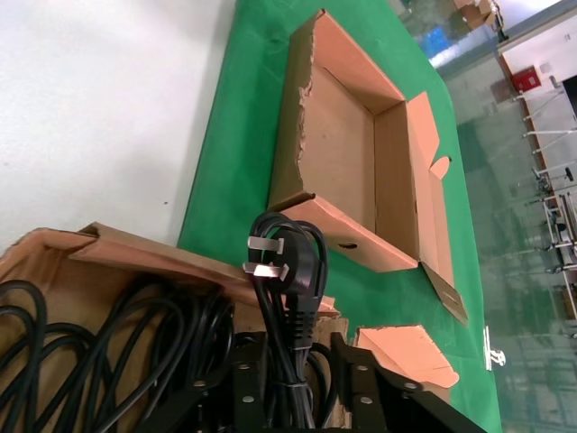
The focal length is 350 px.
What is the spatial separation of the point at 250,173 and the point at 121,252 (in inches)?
5.97

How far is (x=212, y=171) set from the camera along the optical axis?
0.921 feet

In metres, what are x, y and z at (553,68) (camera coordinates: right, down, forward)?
(3.915, -2.230, 5.196)

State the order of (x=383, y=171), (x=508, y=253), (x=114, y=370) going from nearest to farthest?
(x=114, y=370), (x=383, y=171), (x=508, y=253)

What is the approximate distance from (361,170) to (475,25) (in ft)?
21.656

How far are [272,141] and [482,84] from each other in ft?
18.235

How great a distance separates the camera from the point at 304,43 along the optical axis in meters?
0.370

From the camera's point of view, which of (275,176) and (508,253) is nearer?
(275,176)

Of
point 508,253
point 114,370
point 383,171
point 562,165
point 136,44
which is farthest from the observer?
point 562,165

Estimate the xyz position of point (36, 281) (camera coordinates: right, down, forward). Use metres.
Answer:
(-0.129, 0.033, 0.178)

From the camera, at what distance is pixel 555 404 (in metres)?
2.951

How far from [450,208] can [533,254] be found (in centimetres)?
421.1

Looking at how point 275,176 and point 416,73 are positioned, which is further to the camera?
point 416,73

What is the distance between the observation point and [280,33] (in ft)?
1.317

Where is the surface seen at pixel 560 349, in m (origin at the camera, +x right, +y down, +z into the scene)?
(2.707, 1.318, 3.497)

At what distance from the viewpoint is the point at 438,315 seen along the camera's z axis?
49.1 centimetres

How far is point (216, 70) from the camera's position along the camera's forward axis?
328mm

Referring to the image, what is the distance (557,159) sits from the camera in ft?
16.587

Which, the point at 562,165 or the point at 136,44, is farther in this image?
the point at 562,165

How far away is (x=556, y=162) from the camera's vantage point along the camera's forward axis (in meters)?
5.055

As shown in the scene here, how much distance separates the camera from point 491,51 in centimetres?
575.5

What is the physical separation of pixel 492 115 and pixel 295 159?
5.334m

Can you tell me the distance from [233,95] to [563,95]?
21.448 feet
